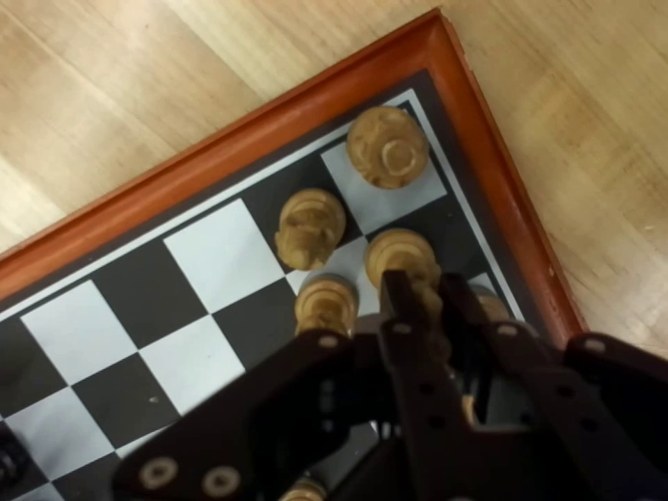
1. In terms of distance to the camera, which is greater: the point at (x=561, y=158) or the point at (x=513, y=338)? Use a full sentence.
Seen from the camera, of the point at (x=561, y=158) and the point at (x=513, y=338) the further one is the point at (x=561, y=158).
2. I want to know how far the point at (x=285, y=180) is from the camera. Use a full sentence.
As far as I can tell, the point at (x=285, y=180) is 218 millimetres from the camera.
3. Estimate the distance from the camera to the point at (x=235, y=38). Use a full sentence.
In camera coordinates, the point at (x=235, y=38) has a depth of 224 millimetres.
